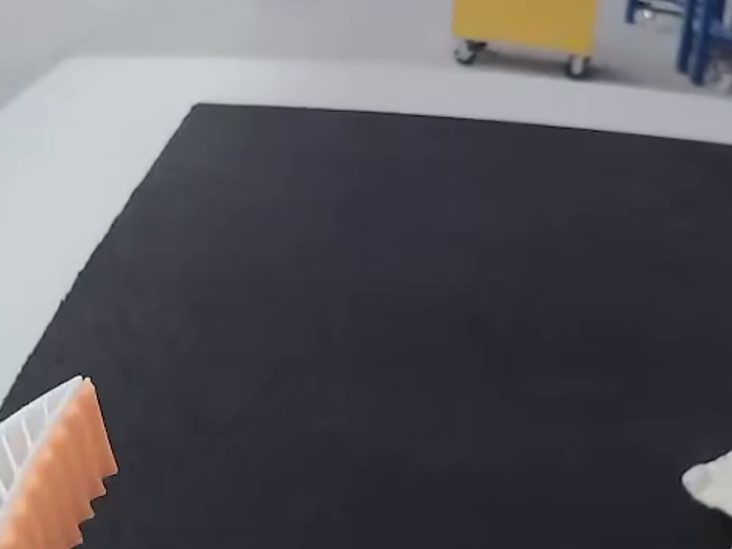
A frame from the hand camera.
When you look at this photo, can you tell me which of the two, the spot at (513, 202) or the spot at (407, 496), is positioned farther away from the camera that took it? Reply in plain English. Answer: Of the spot at (513, 202) and the spot at (407, 496), the camera is farther from the spot at (513, 202).
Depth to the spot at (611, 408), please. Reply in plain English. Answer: From the viewpoint of this photo, the spot at (611, 408) is 44.5 centimetres away.
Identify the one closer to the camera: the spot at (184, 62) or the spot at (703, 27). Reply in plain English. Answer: Out of the spot at (184, 62) and the spot at (703, 27), closest to the camera is the spot at (184, 62).
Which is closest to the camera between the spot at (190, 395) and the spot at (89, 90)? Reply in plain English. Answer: The spot at (190, 395) and the spot at (89, 90) differ in depth, and the closer of them is the spot at (190, 395).
